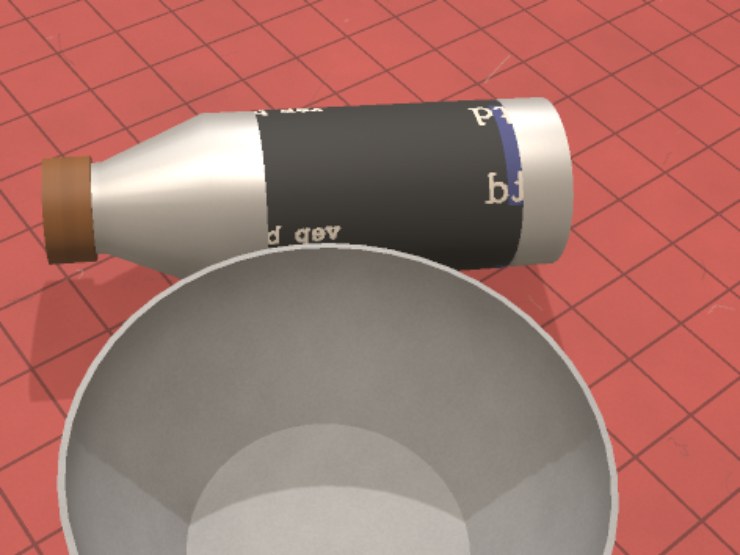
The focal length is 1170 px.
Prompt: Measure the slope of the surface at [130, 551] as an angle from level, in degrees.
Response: 53 deg.

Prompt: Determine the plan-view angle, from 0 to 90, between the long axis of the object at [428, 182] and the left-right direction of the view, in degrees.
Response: 10 deg.

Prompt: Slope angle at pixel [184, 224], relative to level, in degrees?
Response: 62 deg.

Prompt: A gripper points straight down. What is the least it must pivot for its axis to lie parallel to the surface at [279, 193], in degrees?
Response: 48 deg.

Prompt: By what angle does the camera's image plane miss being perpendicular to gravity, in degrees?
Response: 41 deg.

